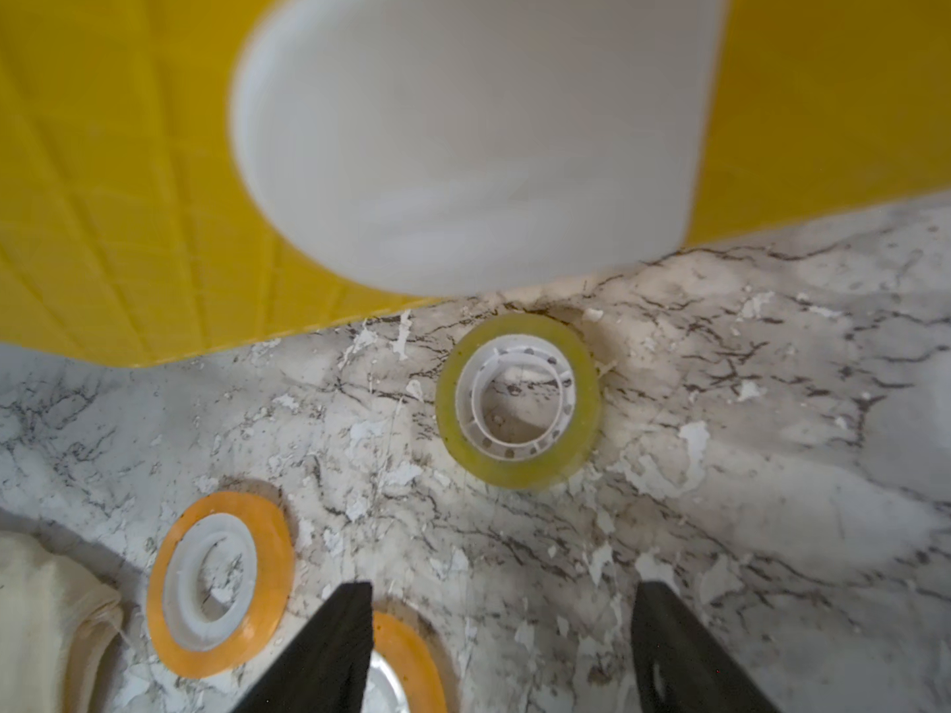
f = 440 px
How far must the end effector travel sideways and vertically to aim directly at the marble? Move the gripper 9.2 cm to the right and 1.5 cm up.
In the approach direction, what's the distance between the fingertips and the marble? I'd say 2.8 cm.
